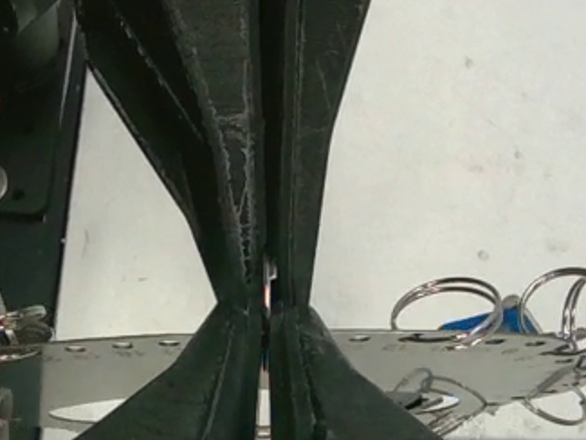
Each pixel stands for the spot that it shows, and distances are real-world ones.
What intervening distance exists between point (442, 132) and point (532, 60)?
3.75 inches

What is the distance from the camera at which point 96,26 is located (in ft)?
0.538

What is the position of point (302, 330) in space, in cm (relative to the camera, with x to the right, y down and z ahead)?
(0.2, 1.9, 13.6)

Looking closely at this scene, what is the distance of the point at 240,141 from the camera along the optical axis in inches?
5.42

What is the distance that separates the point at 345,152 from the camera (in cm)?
47.3

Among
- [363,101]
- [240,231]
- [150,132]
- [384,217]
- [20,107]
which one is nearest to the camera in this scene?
[240,231]

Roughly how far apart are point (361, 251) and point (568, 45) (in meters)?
0.227

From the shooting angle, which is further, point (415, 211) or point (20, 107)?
point (415, 211)

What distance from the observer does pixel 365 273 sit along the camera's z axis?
17.46 inches

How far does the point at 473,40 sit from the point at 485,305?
0.186m

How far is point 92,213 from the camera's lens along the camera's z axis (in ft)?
1.389

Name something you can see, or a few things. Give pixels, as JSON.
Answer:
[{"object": "strip", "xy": [476, 354]}]

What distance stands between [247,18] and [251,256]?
44mm

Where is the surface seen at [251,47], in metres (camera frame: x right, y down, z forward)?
(-0.007, -0.029, 0.133)

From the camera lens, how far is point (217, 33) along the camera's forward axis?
0.424 ft

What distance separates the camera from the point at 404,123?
0.490m

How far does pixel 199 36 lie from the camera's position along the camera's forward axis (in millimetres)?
128
